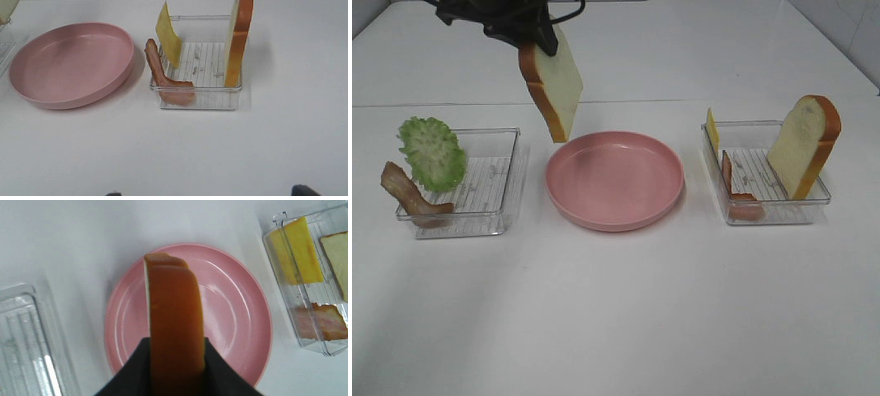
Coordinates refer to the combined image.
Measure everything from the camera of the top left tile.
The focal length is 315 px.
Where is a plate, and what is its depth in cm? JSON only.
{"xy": [69, 64], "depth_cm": 55.4}
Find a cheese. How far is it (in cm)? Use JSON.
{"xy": [167, 32], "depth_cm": 52.2}
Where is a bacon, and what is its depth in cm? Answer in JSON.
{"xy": [161, 75], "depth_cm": 46.2}
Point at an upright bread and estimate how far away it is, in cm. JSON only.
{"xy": [240, 36], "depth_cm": 42.2}
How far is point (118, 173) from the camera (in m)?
0.412
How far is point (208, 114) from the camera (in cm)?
47.2
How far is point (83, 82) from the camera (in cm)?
52.4
